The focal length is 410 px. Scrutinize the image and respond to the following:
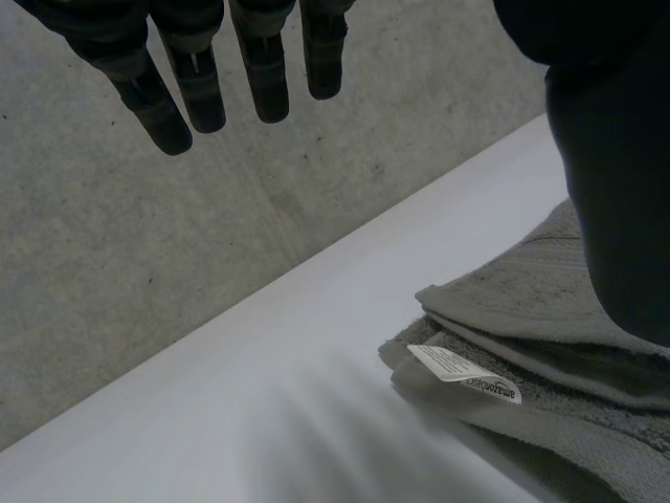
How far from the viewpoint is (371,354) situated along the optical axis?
31.6 cm

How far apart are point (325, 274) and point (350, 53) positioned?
0.398 meters

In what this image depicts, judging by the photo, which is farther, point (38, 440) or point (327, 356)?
point (38, 440)

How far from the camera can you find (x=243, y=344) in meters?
0.470

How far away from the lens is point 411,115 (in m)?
0.763

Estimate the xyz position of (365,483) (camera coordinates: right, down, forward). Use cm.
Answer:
(1.5, 11.6, 20.8)

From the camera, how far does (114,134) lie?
1.883 ft

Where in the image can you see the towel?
[523,303]

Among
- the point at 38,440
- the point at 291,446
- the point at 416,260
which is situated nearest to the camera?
the point at 291,446

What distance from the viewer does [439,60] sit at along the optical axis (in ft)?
2.550

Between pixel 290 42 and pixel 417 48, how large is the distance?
24.6 centimetres

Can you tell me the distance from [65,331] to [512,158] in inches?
28.46

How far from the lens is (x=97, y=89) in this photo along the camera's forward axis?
0.561 m

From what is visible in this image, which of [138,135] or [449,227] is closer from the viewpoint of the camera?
[449,227]

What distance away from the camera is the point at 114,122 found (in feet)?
1.879

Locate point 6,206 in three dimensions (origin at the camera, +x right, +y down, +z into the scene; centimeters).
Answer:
(-42.9, -6.3, 53.1)

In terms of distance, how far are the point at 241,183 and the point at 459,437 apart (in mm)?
531

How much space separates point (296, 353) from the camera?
379mm
